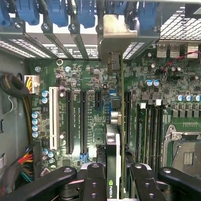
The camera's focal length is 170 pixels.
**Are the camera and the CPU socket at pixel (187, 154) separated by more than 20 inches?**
No

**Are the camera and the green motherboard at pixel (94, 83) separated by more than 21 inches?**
No

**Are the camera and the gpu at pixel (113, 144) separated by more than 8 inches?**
No

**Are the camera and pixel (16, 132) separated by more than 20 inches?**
No

